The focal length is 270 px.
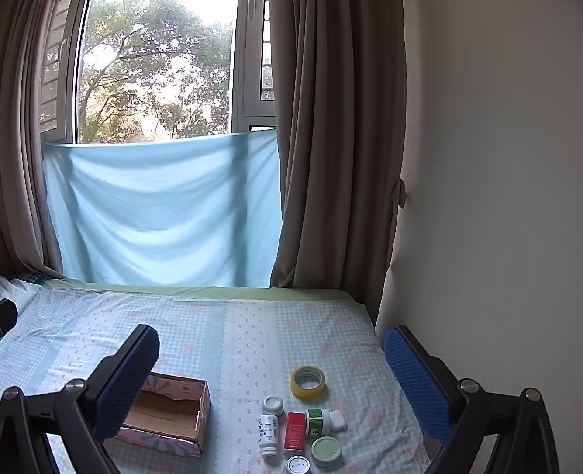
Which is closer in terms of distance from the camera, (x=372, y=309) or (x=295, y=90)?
(x=295, y=90)

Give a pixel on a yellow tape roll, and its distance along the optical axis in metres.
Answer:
[308, 382], 0.672 metres

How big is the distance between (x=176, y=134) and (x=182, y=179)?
0.701 feet

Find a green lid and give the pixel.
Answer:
(325, 450)

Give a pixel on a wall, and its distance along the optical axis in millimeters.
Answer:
(488, 216), 544 millimeters

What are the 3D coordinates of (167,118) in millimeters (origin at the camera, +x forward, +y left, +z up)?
(1026, 545, 544)

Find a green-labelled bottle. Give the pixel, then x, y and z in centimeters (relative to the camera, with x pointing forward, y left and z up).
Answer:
(320,421), at (50.2, -7.5, -41.5)

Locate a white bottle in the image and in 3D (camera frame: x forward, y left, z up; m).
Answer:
[269, 434], at (0.479, 0.041, -0.439)

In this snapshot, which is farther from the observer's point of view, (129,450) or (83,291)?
(83,291)

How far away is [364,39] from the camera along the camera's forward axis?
0.753m

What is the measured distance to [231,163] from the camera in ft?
3.599

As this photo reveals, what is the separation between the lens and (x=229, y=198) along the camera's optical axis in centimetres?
115.1

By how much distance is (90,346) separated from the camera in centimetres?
65.6

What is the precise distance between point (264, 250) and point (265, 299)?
1.011 feet

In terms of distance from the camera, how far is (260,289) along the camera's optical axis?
1075 mm

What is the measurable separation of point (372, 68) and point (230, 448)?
4.045 ft

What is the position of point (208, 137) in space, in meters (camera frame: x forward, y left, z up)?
(1.049, 0.345, 0.427)

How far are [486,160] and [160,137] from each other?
1.232 meters

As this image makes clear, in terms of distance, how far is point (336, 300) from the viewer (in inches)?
40.66

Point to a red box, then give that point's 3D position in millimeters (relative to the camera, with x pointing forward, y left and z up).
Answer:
(294, 430), at (494, -16, -439)

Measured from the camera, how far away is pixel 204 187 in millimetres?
1117

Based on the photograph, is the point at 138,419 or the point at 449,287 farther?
the point at 449,287

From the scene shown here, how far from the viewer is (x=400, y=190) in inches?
36.94
